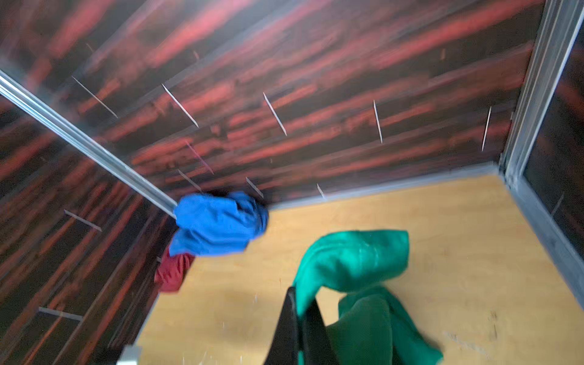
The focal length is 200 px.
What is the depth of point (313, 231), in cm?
62.5
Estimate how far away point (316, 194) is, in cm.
70.9
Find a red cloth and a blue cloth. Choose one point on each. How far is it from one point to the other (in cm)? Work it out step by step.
Red cloth: at (175, 265), depth ~ 76.2 cm
Blue cloth: at (220, 223), depth ~ 71.3 cm
Offset across the image ~ 24.2 cm
Depth offset = 76.2 - 71.3 = 4.9 cm
Straight-line distance = sqrt(offset across the image**2 + depth offset**2) = sqrt(24.2**2 + 4.9**2) = 24.7 cm
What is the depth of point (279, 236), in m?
0.674
